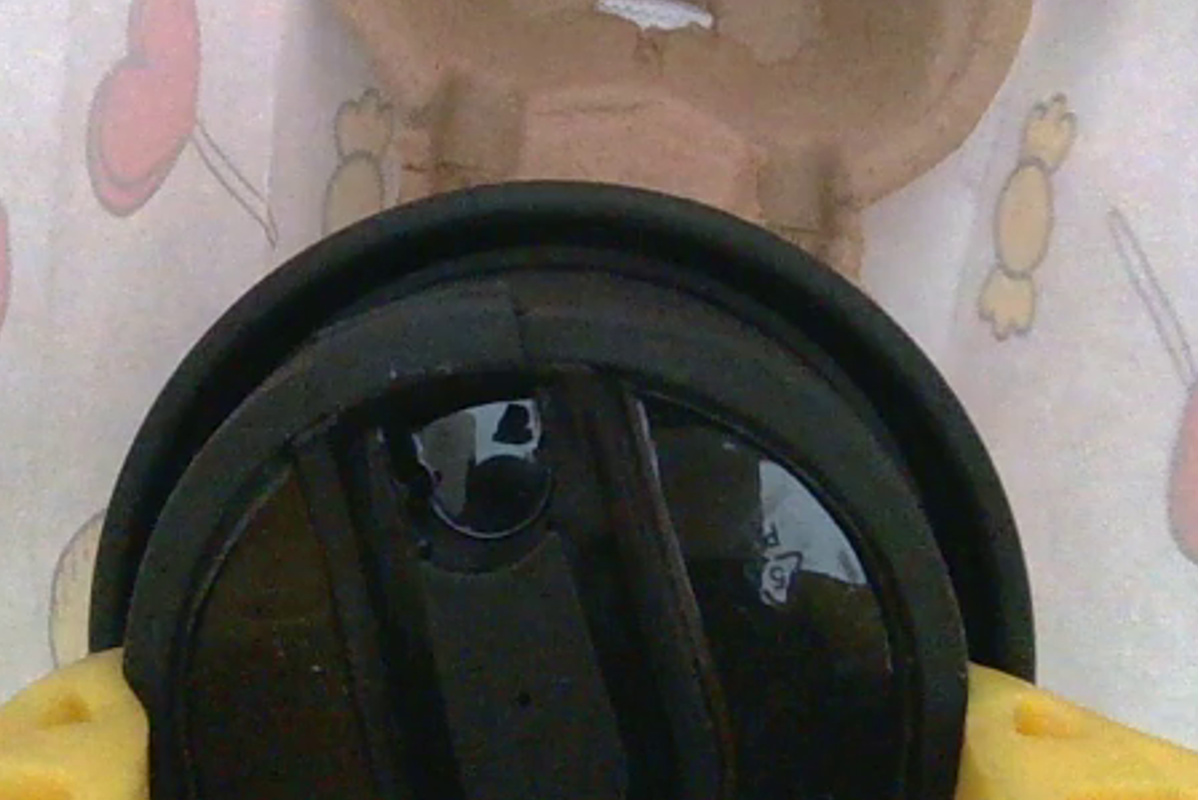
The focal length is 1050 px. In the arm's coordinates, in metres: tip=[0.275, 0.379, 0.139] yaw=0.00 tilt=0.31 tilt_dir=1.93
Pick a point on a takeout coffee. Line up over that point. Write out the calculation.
Takeout coffee: pixel (549, 616)
Spot straight below the gripper: (576, 732)
Gap right in the image ≈ 0.000 m
Gap up in the image ≈ 0.018 m
Image right, in the arm's axes = (cos(yaw), sin(yaw)) = (cos(0.00), sin(0.00)) = (1.000, 0.000)
Image up, in the arm's axes = (-sin(yaw), cos(yaw)) = (0.000, 1.000)
Move = gap right · image right + gap up · image up = 0.000 · (1.000, 0.000) + 0.018 · (0.000, 1.000) = (0.000, 0.018) m
Target = tip + move = (0.275, 0.379) + (0.000, 0.018) = (0.275, 0.397) m
Length of the move = √(0.000² + 0.018²) = 0.018 m
Already lined up (within 0.02 m)? 0.018 < 0.02, so yes
